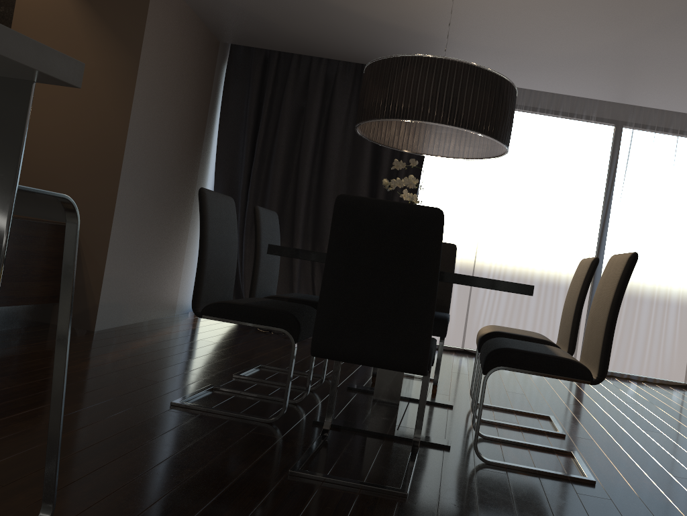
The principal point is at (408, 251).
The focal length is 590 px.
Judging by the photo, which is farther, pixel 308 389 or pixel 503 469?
pixel 308 389

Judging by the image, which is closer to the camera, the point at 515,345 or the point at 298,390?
the point at 515,345

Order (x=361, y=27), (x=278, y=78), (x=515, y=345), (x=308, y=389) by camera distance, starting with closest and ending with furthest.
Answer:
(x=515, y=345) → (x=308, y=389) → (x=361, y=27) → (x=278, y=78)

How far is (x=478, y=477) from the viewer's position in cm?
227

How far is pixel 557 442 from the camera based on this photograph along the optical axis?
2.97m

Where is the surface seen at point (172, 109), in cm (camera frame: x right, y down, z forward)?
(-184, -111, 460)

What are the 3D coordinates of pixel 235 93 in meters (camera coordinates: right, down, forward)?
(-1.66, -1.52, 5.66)

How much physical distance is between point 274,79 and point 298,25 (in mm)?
996

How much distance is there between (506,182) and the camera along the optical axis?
571 centimetres

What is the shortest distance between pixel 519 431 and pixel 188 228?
11.7 ft

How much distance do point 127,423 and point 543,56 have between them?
3.76 m

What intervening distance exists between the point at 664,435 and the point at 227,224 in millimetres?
2768

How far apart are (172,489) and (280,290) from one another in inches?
148

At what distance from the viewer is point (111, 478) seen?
69.0 inches

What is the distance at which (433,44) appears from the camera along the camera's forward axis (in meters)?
4.61

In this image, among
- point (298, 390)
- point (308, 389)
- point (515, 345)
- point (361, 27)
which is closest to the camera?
point (515, 345)

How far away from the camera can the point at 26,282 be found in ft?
11.9

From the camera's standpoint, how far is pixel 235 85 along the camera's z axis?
566cm

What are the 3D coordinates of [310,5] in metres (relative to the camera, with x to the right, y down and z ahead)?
(-0.70, -1.77, 4.25)

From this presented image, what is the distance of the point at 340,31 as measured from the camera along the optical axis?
4646 millimetres

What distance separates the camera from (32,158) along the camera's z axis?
4047 mm

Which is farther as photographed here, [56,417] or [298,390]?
[298,390]

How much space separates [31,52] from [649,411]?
430 cm
